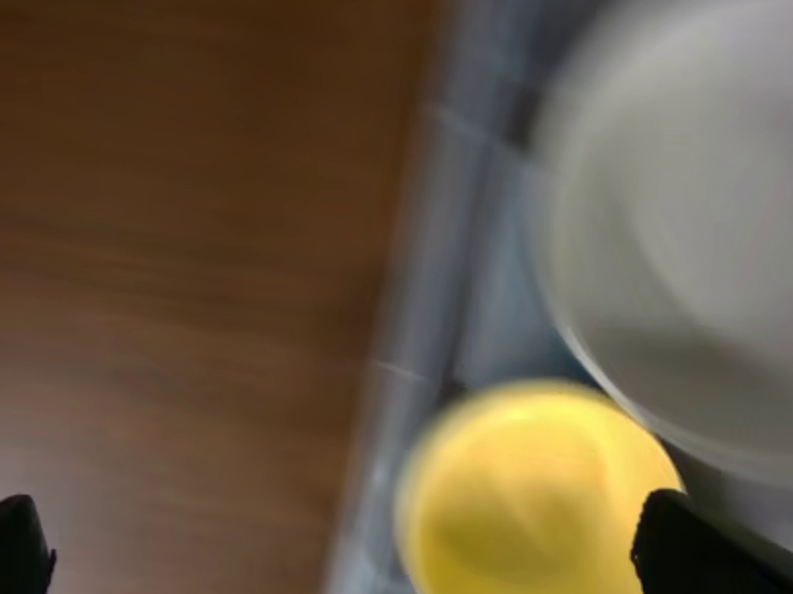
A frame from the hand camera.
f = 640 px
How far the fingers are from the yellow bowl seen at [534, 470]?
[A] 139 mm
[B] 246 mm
B
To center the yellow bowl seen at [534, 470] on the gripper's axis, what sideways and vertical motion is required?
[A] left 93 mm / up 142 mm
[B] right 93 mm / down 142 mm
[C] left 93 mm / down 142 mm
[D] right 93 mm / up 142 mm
B
